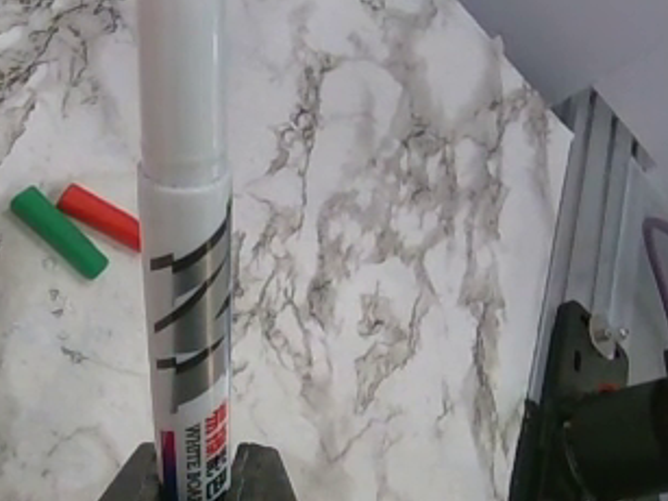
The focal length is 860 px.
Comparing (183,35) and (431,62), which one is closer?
(183,35)

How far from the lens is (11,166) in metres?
0.32

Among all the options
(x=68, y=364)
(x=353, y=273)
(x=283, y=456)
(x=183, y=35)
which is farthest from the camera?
(x=353, y=273)

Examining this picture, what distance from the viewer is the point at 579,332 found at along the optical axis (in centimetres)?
55.5

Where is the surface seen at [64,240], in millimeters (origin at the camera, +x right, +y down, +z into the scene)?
(-101, -4, 314)

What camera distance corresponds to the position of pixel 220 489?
0.366 feet

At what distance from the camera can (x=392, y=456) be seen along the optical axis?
407 mm

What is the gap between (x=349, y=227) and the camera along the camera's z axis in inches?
17.56

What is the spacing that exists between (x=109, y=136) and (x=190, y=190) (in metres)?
0.28

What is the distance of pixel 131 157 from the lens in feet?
1.19

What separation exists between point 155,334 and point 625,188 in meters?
0.65

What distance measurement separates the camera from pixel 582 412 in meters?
0.50

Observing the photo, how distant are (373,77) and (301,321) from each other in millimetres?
178

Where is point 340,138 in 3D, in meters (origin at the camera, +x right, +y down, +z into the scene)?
(0.002, -0.058, 0.469)

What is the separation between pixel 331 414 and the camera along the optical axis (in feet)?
1.27

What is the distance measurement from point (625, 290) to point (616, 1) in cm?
20.2

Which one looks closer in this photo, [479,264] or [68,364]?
[68,364]

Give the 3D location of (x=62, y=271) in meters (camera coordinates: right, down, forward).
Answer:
(-0.103, 0.008, 0.316)

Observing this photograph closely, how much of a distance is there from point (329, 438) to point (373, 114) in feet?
0.65

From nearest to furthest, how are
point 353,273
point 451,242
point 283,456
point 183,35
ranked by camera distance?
1. point 183,35
2. point 283,456
3. point 353,273
4. point 451,242

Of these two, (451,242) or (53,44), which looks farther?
(451,242)

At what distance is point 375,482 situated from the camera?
1.288ft

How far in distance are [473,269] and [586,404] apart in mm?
101
